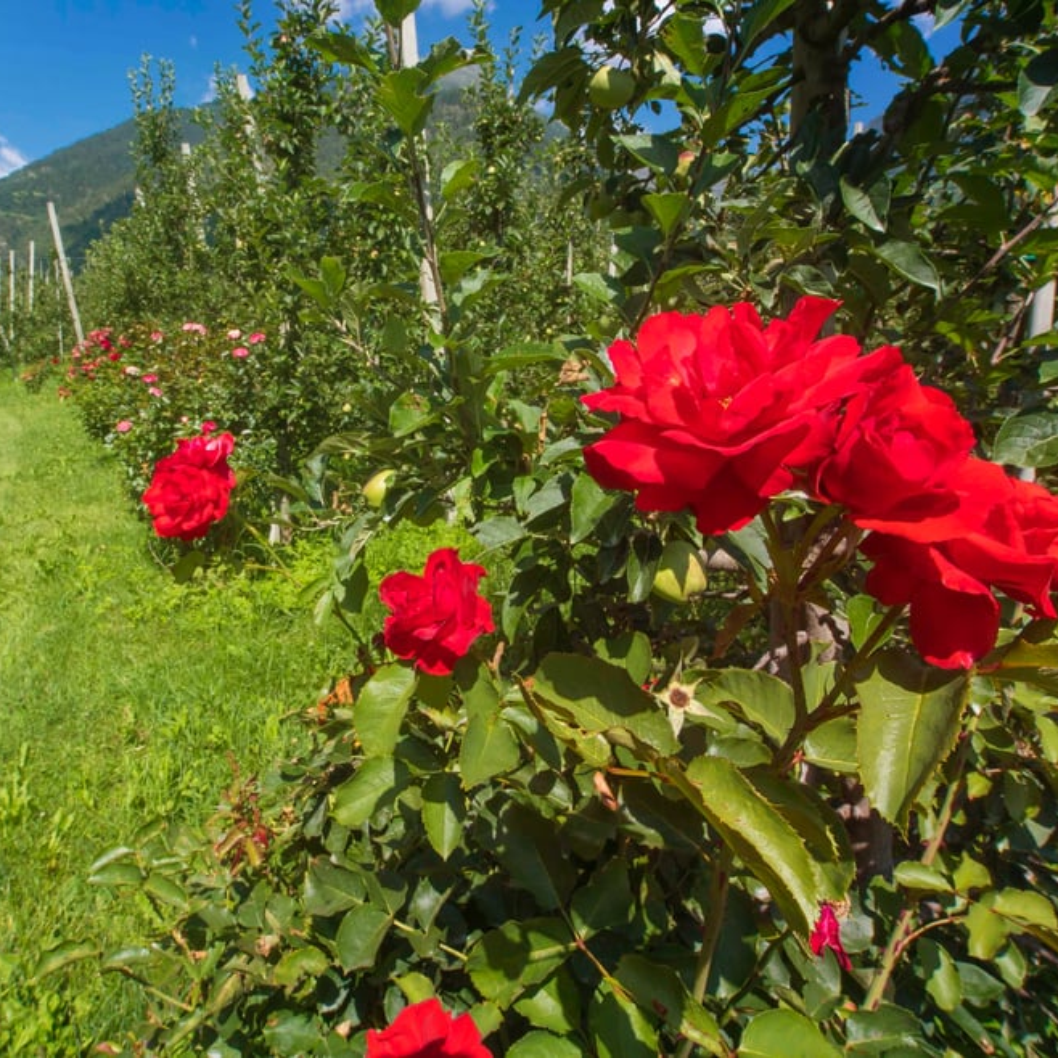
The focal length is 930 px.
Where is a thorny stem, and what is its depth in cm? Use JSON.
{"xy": [910, 912], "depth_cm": 35.3}
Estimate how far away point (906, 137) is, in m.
0.360
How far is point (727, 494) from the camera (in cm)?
28.7
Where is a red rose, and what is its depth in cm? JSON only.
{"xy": [724, 407], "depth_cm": 28.8}
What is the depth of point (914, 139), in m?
0.359
